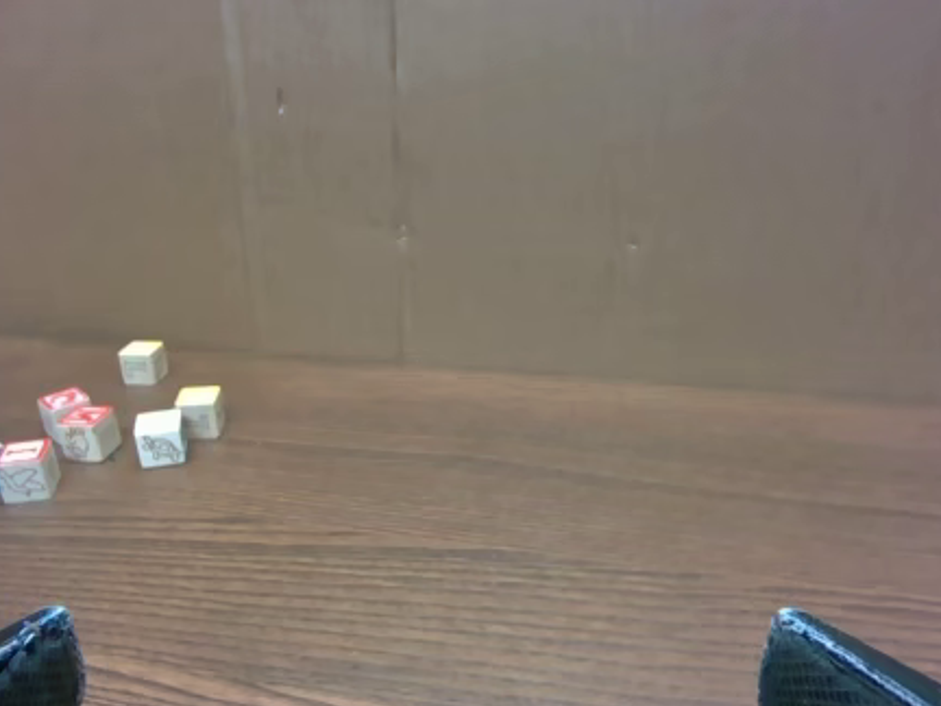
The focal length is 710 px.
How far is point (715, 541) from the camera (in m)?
0.408
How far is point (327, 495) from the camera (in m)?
0.463
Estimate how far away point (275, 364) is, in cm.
66.2
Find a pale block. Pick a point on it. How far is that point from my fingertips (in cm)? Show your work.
Where the fingertips would meet: pixel (414, 649), depth ≈ 9.5 cm
Pale block: pixel (27, 465), depth ≈ 45.4 cm
Forward = object depth - fingertip depth = 45.4 - 9.5 = 35.9 cm
Right of the fingertips ≈ -25.1 cm
Down from the fingertips ≈ 1.4 cm
Distance = √(forward² + right² + down²) = √(35.9² + (-25.1)² + 1.4²) = 43.8 cm
